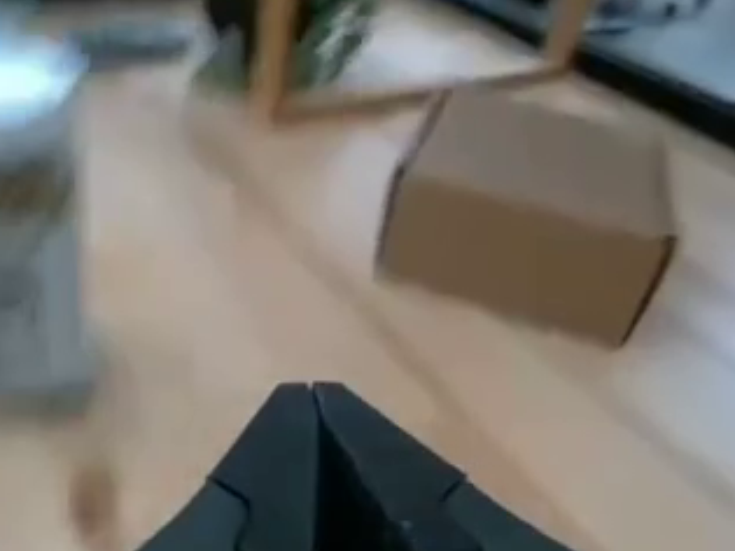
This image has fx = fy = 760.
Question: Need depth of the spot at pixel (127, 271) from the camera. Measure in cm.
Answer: around 30.1 cm

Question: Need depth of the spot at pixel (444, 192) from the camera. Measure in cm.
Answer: around 30.2 cm

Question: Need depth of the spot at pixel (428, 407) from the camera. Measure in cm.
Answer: around 27.1 cm

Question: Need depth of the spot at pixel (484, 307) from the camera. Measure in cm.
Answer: around 32.4 cm

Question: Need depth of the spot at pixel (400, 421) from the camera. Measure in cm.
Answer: around 26.3 cm

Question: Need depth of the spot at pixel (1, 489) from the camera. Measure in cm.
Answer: around 20.9 cm

